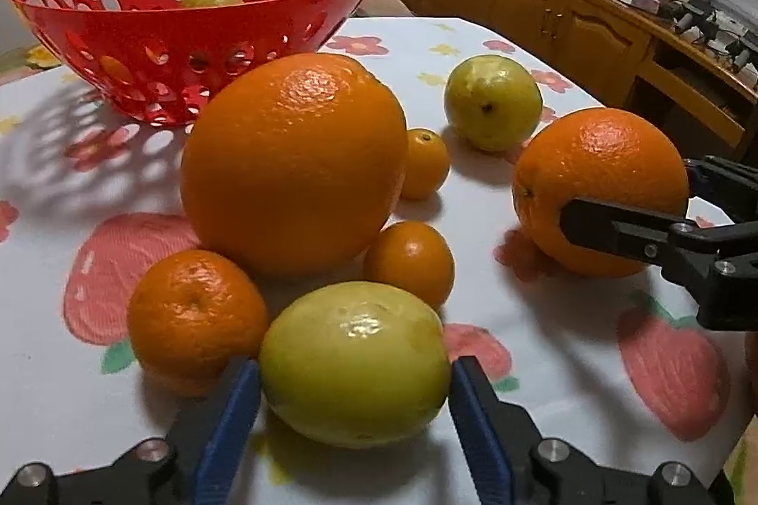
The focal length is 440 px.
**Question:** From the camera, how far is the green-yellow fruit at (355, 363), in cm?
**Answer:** approximately 10.4 cm

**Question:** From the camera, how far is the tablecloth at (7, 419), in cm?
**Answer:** approximately 11.2 cm

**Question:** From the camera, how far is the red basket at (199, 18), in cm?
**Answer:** approximately 15.3 cm

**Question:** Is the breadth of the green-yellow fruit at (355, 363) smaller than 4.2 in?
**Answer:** yes

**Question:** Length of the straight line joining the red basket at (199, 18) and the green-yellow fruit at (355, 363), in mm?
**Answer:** approximately 148 mm

